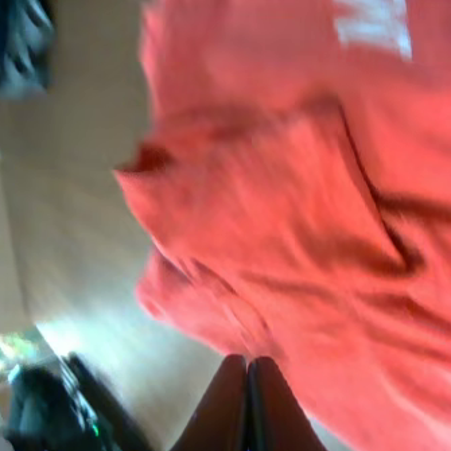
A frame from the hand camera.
What is the two-direction offset between the gripper axis and the red cloth @ (330,172) (mm)?
Answer: right 39, then up 2
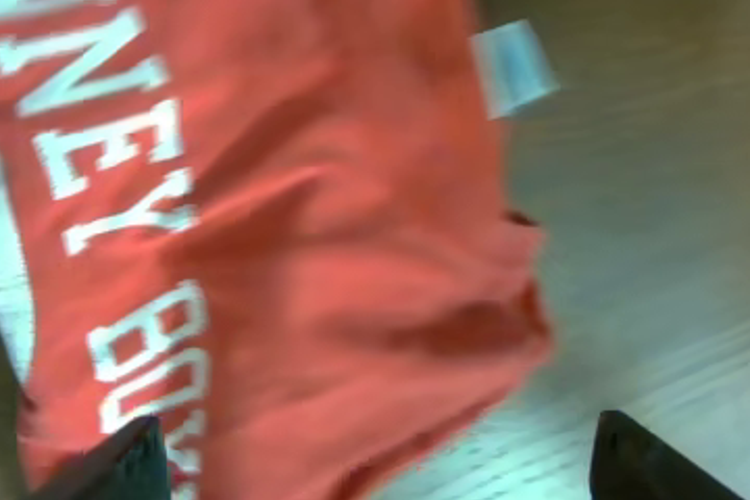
What is the two-direction offset between the gripper axis and the fabric @ (178,23) (mm)?
Answer: left 63, then up 32
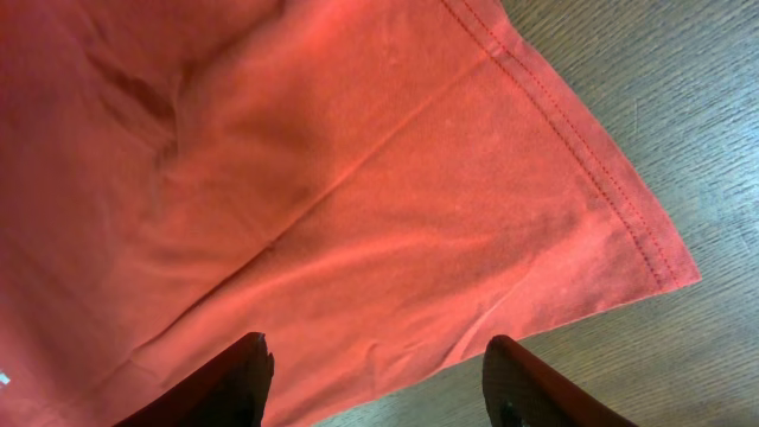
What is the two-direction offset between the gripper axis and the fabric @ (320,172) (mm)?
Answer: left 28, then up 11
